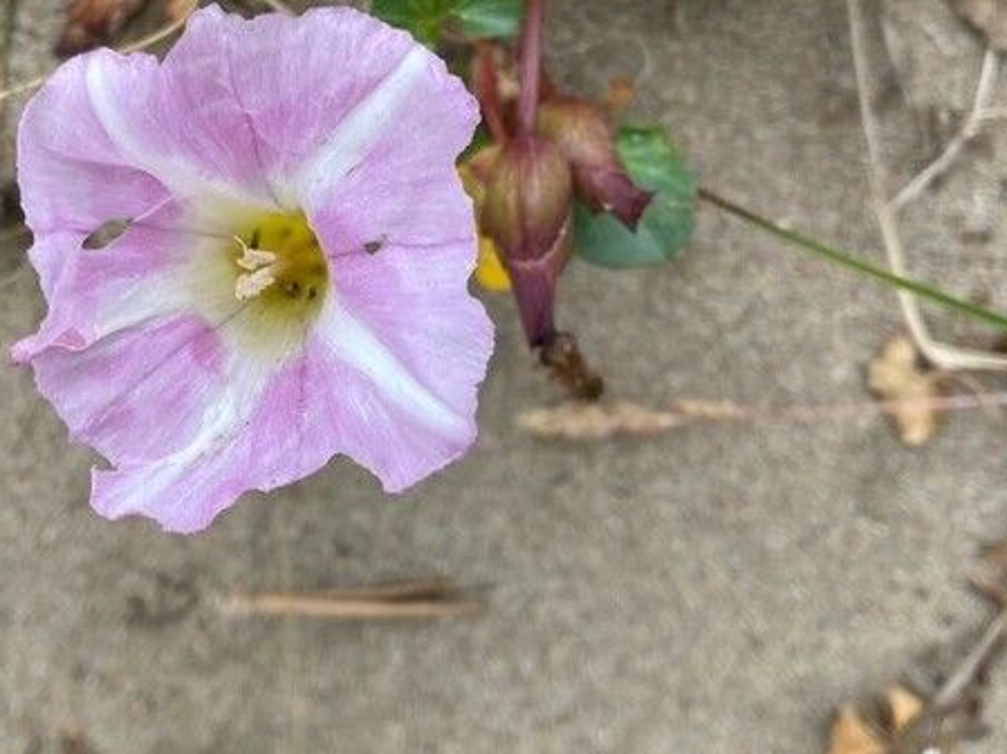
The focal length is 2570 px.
Q1. The flower bud @ x=530, y=225 — depth? Tell me briefly.
A1. The flower bud @ x=530, y=225 is at a depth of 24.6 centimetres.

Q2. I want to know how far the plant debris @ x=359, y=602 is from the camera. Answer in a sentence.
A2. The range from the camera to the plant debris @ x=359, y=602 is 29.5 centimetres.

Q3. What's the extra depth of point x=902, y=562 beyond the pink flower @ x=256, y=259? Answer in a sentence.
A3. Seen from the camera, point x=902, y=562 lies further off than the pink flower @ x=256, y=259 by about 5.1 centimetres.

Q4. How far is point x=833, y=335 from me, looking through this camera? Answer in a sentence.
A4. From where the picture was taken, point x=833, y=335 is about 28.7 centimetres away.

